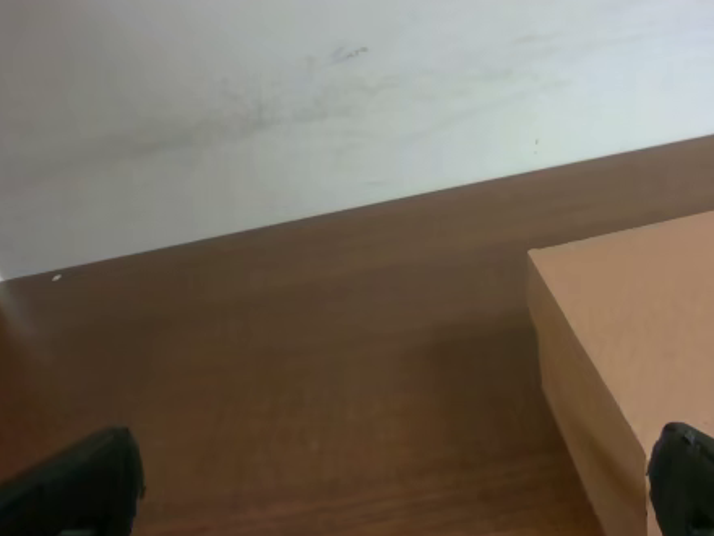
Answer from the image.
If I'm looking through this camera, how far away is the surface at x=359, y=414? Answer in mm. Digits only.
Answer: 340
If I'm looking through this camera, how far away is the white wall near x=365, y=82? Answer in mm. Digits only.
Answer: 567
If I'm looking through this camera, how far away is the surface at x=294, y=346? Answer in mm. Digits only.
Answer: 421
